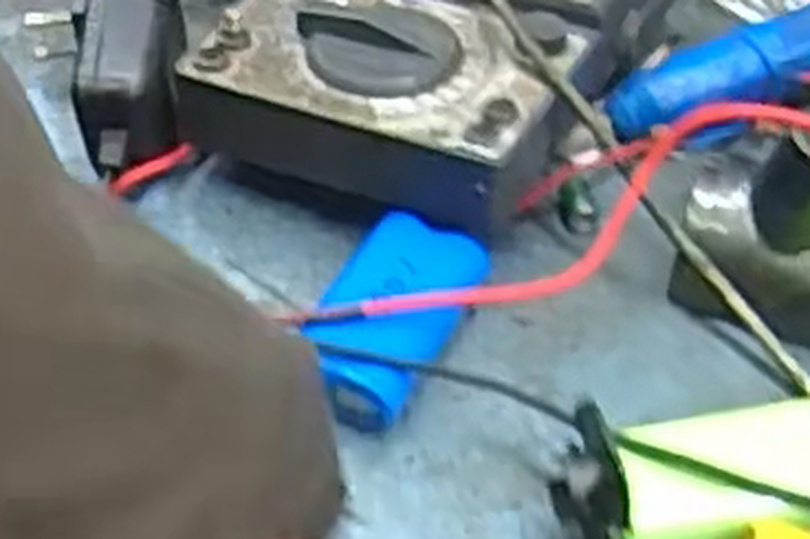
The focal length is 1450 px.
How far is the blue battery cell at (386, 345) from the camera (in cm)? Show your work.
Edge pixels: (463, 234), (340, 421)
Physical span ≈ 6.2 cm
Span in the image = √((463 − 340)² + (421 − 234)²) = 224 px
Distance = focal length × physical span ÷ span in the image = 1450 × 6.2 ÷ 224 = 40.1 cm
